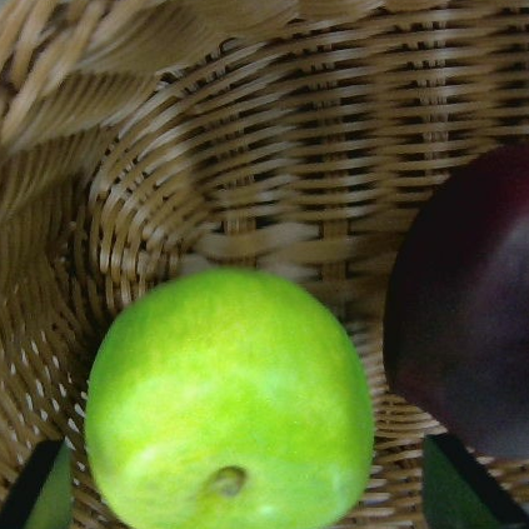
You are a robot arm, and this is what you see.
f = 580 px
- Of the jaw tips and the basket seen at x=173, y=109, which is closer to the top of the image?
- the basket seen at x=173, y=109
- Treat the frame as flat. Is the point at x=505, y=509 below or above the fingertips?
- below
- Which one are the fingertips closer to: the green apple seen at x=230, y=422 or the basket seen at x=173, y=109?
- the green apple
